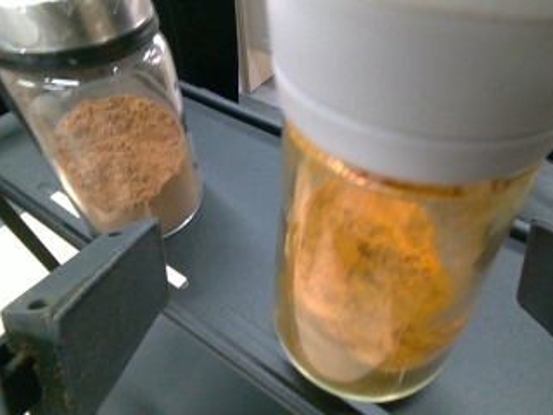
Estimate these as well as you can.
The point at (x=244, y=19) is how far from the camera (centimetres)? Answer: 169.8cm
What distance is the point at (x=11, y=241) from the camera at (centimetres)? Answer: 55.5cm
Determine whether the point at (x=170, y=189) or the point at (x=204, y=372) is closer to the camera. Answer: The point at (x=170, y=189)
